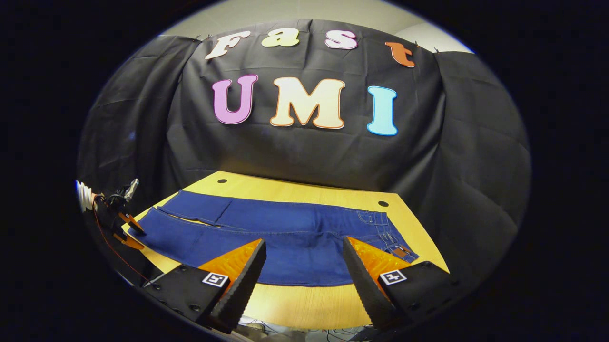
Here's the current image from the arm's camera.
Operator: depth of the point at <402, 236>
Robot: About 393 mm
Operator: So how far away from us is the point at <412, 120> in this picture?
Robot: About 592 mm
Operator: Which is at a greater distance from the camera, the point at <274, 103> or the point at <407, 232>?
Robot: The point at <274, 103>
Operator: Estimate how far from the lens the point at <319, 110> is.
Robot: About 630 mm
